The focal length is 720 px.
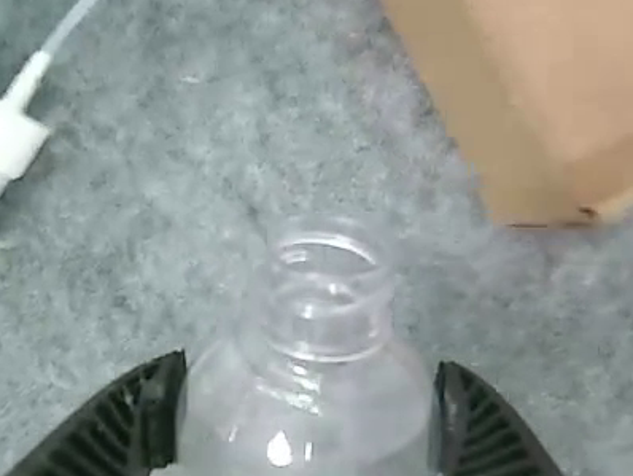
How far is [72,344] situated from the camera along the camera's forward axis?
21.0 cm

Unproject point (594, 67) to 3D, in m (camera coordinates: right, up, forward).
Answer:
(0.091, 0.056, 0.243)

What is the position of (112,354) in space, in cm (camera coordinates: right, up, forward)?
(-6.1, -3.5, 21.1)

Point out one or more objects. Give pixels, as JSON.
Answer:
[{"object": "uncapped bottle", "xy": [310, 440]}]

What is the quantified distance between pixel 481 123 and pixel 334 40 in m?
0.053

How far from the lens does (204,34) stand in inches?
8.65

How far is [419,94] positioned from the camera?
0.233 m

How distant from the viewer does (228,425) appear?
0.124 m

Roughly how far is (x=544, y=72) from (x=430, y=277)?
3.02 inches

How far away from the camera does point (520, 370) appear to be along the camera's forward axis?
9.28 inches

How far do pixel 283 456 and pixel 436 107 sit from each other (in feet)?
0.470

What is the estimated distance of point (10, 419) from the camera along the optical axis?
0.206 meters

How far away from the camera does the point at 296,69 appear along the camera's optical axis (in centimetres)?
22.5

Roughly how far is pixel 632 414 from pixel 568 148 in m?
0.092

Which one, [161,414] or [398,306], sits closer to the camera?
[161,414]

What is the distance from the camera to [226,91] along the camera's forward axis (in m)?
0.221

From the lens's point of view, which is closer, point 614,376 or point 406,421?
point 406,421

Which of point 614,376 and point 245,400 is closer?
point 245,400
